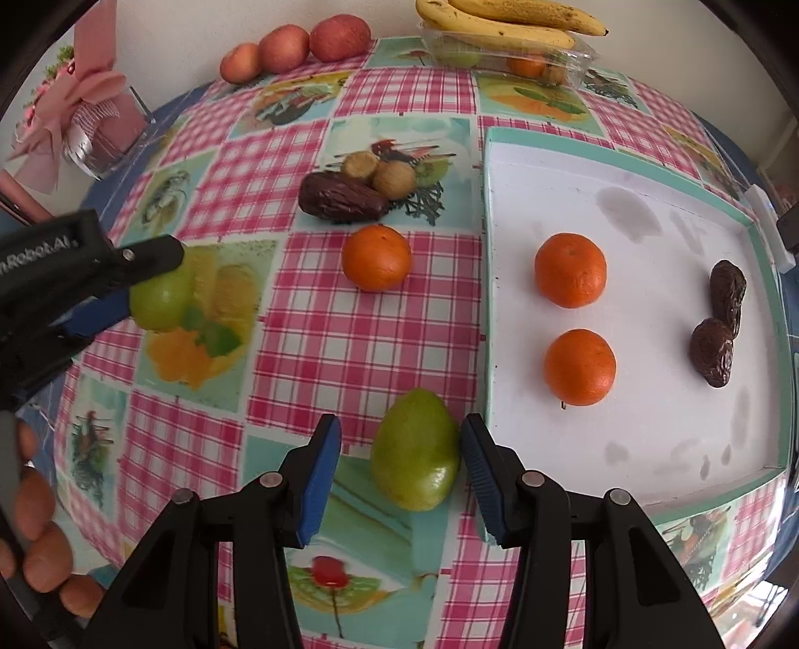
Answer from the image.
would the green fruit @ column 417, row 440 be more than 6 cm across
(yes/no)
no
